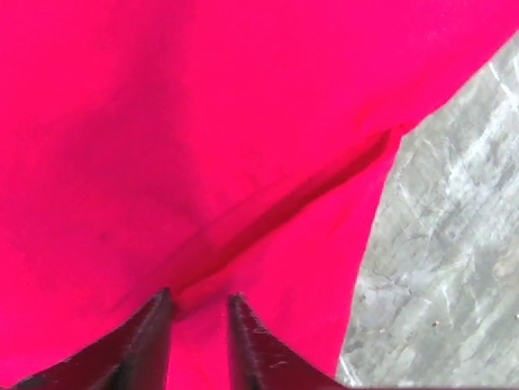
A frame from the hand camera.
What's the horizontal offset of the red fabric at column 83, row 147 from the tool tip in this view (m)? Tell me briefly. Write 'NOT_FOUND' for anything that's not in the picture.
Just about 0.035 meters to the left.
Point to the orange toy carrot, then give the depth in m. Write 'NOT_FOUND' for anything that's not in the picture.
NOT_FOUND
